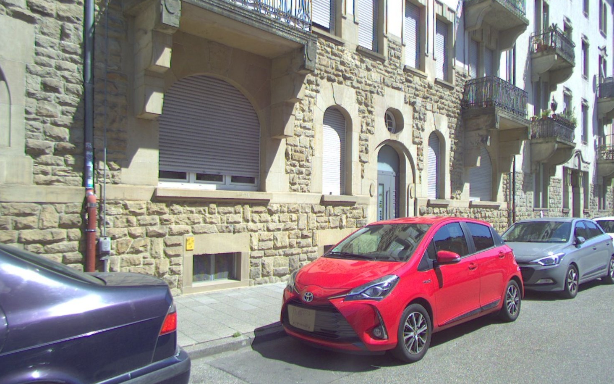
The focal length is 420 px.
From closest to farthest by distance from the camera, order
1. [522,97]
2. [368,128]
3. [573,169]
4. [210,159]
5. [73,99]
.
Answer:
[73,99], [210,159], [368,128], [522,97], [573,169]

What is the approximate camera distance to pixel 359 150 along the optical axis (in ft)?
33.5

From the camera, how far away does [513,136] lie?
15.5 m

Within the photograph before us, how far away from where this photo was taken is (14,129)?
5.44 metres

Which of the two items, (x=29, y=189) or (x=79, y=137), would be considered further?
(x=79, y=137)

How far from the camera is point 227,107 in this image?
7946mm

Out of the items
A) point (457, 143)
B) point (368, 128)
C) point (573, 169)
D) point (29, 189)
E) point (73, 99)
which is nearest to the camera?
point (29, 189)

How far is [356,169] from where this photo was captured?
10.2 m

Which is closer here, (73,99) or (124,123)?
(73,99)

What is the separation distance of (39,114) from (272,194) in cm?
408

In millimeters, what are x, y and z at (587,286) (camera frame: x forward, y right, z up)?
(8771, 5814, -1891)

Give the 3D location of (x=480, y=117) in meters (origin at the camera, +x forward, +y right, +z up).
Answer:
(13.61, 5.56, 2.29)

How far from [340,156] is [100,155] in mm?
5508

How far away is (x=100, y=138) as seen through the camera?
6.16 meters

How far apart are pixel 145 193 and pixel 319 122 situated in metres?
4.20

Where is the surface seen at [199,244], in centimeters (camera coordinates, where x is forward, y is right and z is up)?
(718, -188, -88)

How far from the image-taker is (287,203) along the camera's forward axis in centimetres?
857

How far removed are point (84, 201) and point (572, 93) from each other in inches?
937

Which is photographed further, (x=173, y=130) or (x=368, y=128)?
(x=368, y=128)

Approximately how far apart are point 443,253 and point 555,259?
414 centimetres

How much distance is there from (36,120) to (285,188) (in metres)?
4.50

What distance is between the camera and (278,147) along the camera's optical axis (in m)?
8.48

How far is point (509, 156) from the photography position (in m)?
15.6
